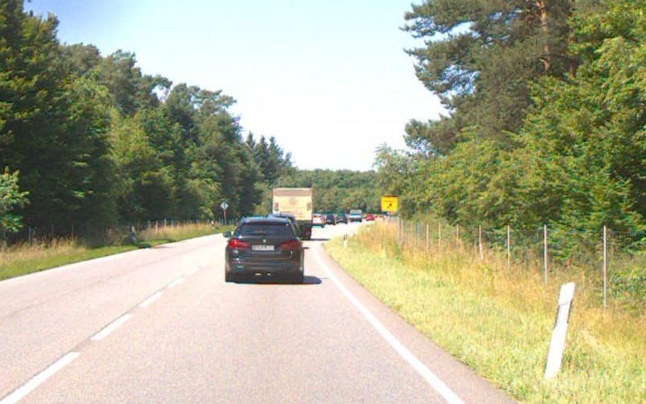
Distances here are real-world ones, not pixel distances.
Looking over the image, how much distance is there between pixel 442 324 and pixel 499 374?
15.9 ft

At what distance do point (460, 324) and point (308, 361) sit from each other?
355 cm

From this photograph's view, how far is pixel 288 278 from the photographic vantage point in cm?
3172

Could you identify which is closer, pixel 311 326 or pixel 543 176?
pixel 311 326

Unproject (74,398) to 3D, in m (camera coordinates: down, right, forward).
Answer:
(1.57, -2.08, 10.75)

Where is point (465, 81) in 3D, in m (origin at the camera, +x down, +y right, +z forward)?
(-5.54, 6.82, 62.58)

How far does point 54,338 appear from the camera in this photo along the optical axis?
1577cm

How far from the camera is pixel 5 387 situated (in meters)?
11.4

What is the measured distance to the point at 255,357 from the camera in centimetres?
1423

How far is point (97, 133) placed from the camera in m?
70.8

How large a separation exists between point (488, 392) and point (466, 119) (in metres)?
47.6

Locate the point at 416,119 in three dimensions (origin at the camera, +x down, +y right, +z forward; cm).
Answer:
(-359, 425, 5927)

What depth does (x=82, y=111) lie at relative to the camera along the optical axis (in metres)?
68.5

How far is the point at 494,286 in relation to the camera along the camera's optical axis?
77.5ft

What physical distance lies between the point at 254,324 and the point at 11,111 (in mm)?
39457

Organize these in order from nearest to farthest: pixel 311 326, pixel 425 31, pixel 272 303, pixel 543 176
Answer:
pixel 311 326 < pixel 272 303 < pixel 543 176 < pixel 425 31

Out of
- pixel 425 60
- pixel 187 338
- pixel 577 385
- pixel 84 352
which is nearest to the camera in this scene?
pixel 577 385

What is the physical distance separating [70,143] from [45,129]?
12.2ft

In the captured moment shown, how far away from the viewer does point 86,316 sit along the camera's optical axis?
19331 millimetres

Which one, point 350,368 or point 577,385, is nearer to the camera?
point 577,385

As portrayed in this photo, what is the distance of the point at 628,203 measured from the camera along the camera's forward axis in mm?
40058

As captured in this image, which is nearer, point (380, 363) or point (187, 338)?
point (380, 363)

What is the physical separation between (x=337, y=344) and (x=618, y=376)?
4.85m
